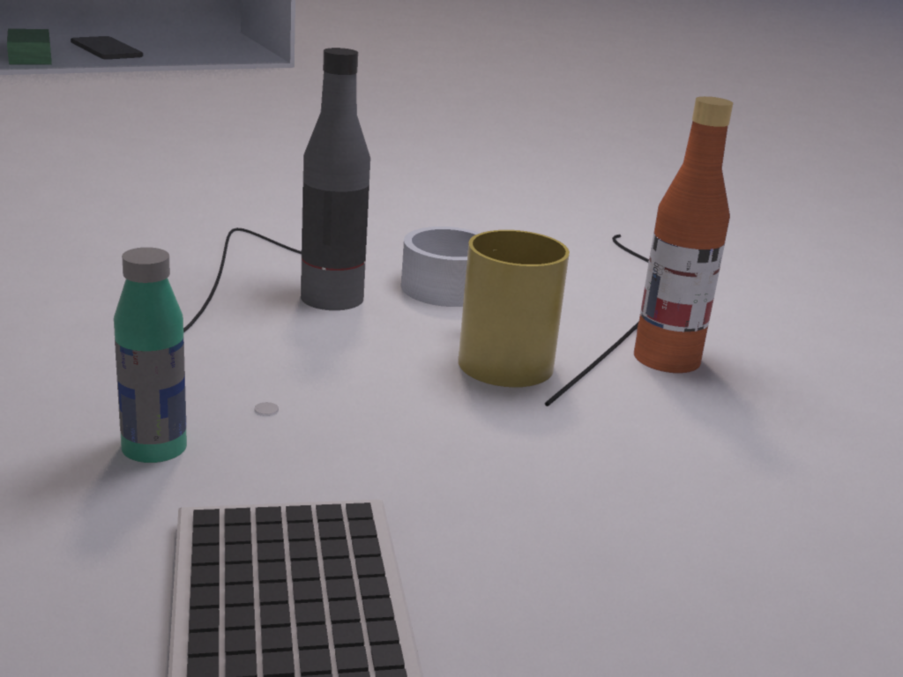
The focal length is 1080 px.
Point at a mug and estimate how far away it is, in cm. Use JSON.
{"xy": [512, 307], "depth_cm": 86.1}
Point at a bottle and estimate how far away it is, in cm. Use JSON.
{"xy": [335, 192], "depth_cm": 95.3}
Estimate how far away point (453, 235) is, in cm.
108.8
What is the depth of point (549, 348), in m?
0.89
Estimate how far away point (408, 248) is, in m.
1.03
